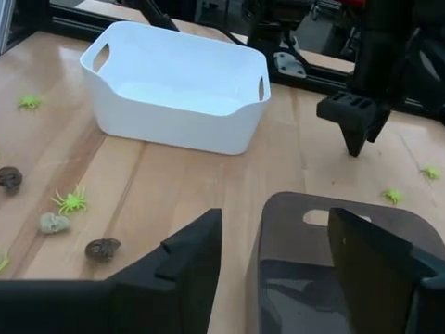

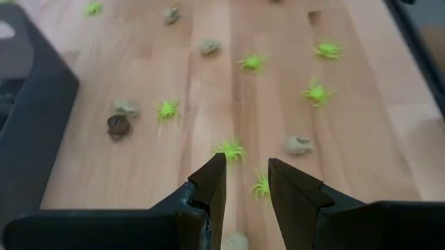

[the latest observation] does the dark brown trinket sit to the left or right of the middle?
Left.
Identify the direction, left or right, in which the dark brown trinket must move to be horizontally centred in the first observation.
Right.
